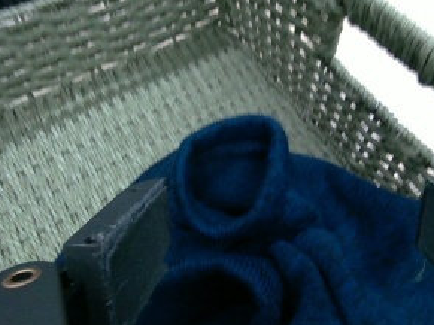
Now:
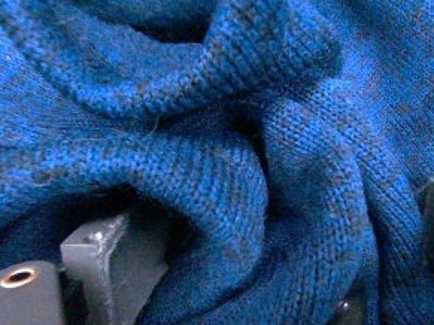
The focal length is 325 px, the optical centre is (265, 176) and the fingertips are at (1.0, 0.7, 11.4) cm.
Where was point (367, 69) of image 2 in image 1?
[352, 233]
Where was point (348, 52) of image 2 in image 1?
[337, 222]
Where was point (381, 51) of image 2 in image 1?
[360, 223]
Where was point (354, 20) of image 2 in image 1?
[343, 207]
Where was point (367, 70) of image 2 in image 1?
[352, 233]
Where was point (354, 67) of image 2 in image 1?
[343, 231]
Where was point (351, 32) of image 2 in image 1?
[342, 213]
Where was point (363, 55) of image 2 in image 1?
[349, 225]
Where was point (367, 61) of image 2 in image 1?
[352, 229]
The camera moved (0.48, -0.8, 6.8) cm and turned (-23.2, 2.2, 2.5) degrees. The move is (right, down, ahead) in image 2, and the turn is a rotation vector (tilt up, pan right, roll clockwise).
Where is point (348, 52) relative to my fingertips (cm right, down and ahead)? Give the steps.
In image 1: (337, 222)
Lens distortion: small
Without the rotation = (337, 222) rotated by (23.2, -2.2, -2.5) degrees = (325, 85)
Disparity in y = 85 - 52 = 33 px
Pixels from centre = 85 - 176 = -91 px
Depth = (focal length × move down - pixels from centre × move ahead) / disparity = (325 × (-0.8) - (-91) × 6.8) / 33 = (-260 - (-618.8)) / 33 = 358.8 / 33 = 10.9 cm
Right of the camera = (x - centre x) × depth / focal length = (348 - 265) × 10.9 / 325 = 2.8 cm
Down from the camera = (y - centre y) × depth / focal length = (52 - 176) × 10.9 / 325 = -4.2 cm
From the fingertips = (right, down, depth) - fingertips = (2.8, -4.2, 10.9) - (1.0, 0.7, 11.4) = (1.8, -4.9, -0.5) cm
Is that point where the fingertips would close? no
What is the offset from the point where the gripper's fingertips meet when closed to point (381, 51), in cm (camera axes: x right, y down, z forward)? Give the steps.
In image 1: (360, 223)
Lens distortion: small
Without the rotation = (360, 223) rotated by (23.2, -2.2, -2.5) degrees = (348, 85)
Disparity in y = 85 - 51 = 34 px
Pixels from centre = 85 - 176 = -91 px
Depth = (focal length × move down - pixels from centre × move ahead) / disparity = (325 × (-0.8) - (-91) × 6.8) / 34 = (-260 - (-618.8)) / 34 = 358.8 / 34 = 10.6 cm
Right of the camera = (x - centre x) × depth / focal length = (381 - 265) × 10.6 / 325 = 3.8 cm
Down from the camera = (y - centre y) × depth / focal length = (51 - 176) × 10.6 / 325 = -4.1 cm
From the fingertips = (right, down, depth) - fingertips = (3.8, -4.1, 10.6) - (1.0, 0.7, 11.4) = (2.8, -4.8, -0.8) cm
Is that point where the fingertips would close? no
